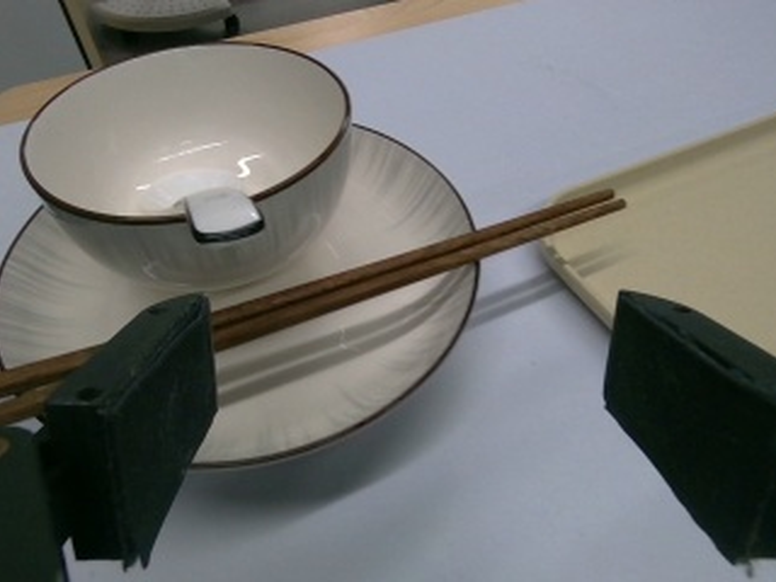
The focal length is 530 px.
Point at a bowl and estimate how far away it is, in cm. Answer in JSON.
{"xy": [195, 146], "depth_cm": 23.2}
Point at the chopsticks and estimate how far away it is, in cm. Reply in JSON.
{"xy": [352, 275], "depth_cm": 18.0}
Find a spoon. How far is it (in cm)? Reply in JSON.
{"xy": [221, 214], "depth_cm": 13.1}
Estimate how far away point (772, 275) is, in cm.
22.6
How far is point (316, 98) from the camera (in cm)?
21.2
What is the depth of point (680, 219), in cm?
24.9
